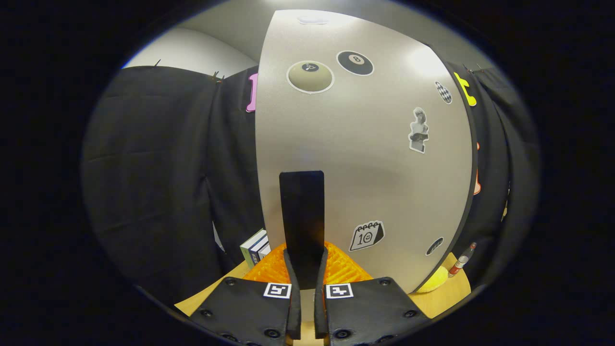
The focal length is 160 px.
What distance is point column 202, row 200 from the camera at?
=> around 29.8 in
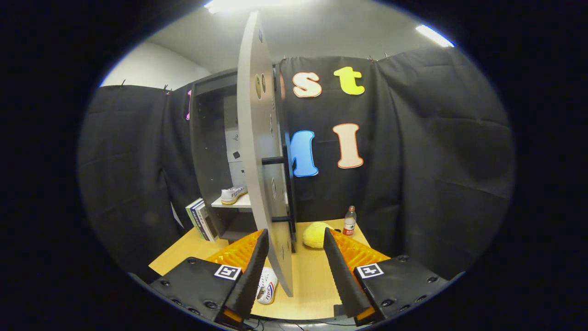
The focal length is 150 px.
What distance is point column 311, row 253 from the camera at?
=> around 23.6 in
